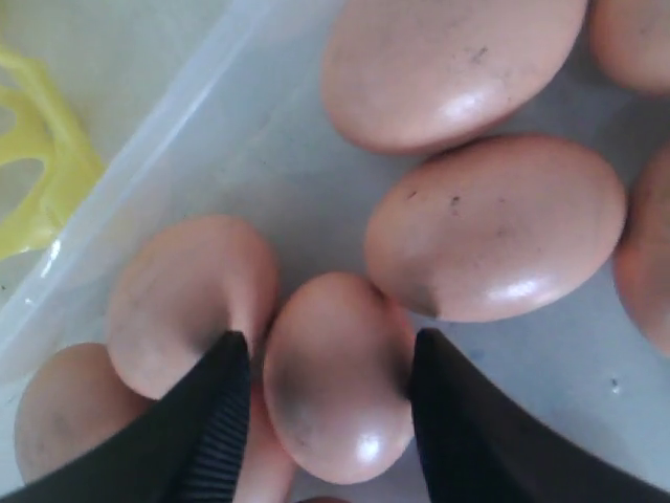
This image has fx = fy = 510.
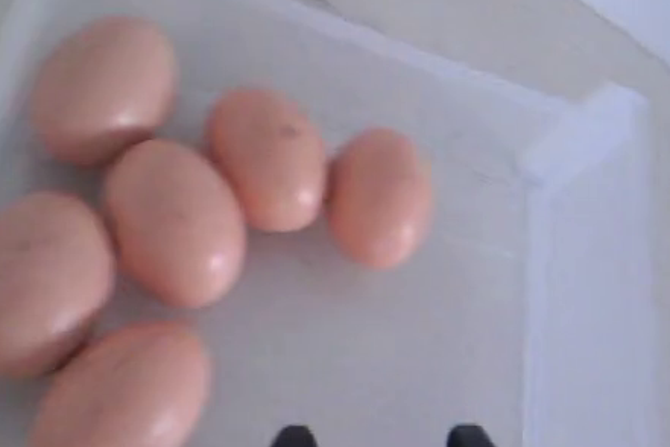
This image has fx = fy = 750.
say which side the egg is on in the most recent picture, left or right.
left
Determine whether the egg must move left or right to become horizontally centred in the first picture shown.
left
